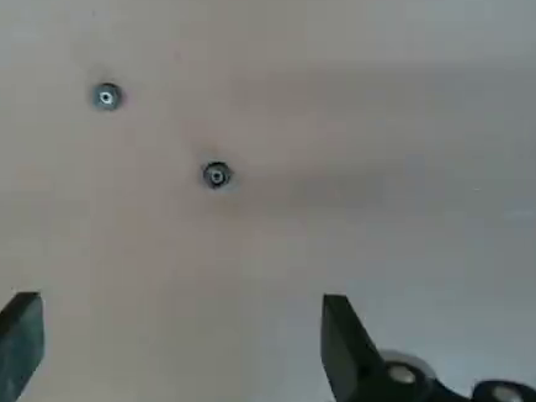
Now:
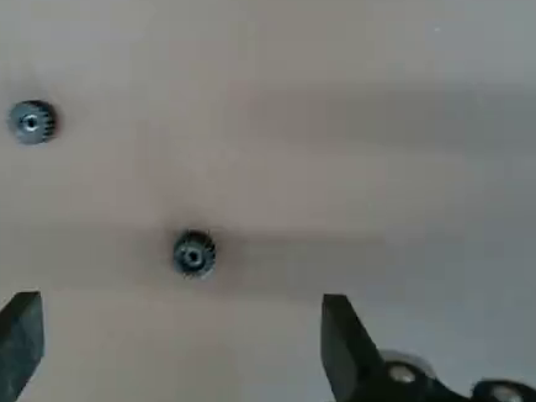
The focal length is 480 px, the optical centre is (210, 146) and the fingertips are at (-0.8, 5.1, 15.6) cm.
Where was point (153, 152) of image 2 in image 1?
[188, 112]
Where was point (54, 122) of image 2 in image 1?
[120, 96]
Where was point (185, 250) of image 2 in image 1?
[211, 172]
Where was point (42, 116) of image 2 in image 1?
[113, 93]
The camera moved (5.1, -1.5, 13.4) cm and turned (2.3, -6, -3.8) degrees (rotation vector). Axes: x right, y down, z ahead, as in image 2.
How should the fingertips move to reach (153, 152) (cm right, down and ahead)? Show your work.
In image 1: (188, 112)
Lens distortion: small
With the camera's turn undone = (188, 112) rotated by (-2.3, 6, 3.8) degrees = (240, 132)
Shift in x = 240 - 153 = 87 px
Pixels from centre = 240 - 210 = 30 px
Depth = (focal length · move right - pixels from centre · move ahead) / shift = (480 · 5.1 - 30 · 13.4) / 87 = (2448 - 402) / 87 = 2046 / 87 = 23.5 cm
Right of the camera = (x - centre x) · depth / focal length = (153 - 210) · 23.5 / 480 = -2.8 cm
Down from the camera = (y - centre y) · depth / focal length = (152 - 146) · 23.5 / 480 = 0.3 cm
From the fingertips = (right, down, depth) - fingertips = (-2.8, 0.3, 23.5) - (-0.8, 5.1, 15.6) = (-2.0, -4.8, 7.9) cm
Between the fingers? no
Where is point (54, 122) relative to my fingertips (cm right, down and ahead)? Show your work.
In image 1: (120, 96)
Lens distortion: small
With the camera's turn undone = (120, 96) rotated by (-2.3, 6, 3.8) degrees = (174, 112)
Shift in x = 174 - 54 = 120 px
Pixels from centre = 174 - 210 = -36 px
Depth = (focal length · move right - pixels from centre · move ahead) / shift = (480 · 5.1 - (-36) · 13.4) / 120 = (2448 - (-482.4)) / 120 = 2930.4 / 120 = 24.4 cm
Right of the camera = (x - centre x) · depth / focal length = (54 - 210) · 24.4 / 480 = -7.9 cm
Down from the camera = (y - centre y) · depth / focal length = (122 - 146) · 24.4 / 480 = -1.2 cm
From the fingertips = (right, down, depth) - fingertips = (-7.9, -1.2, 24.4) - (-0.8, 5.1, 15.6) = (-7.1, -6.3, 8.8) cm
Between the fingers? no
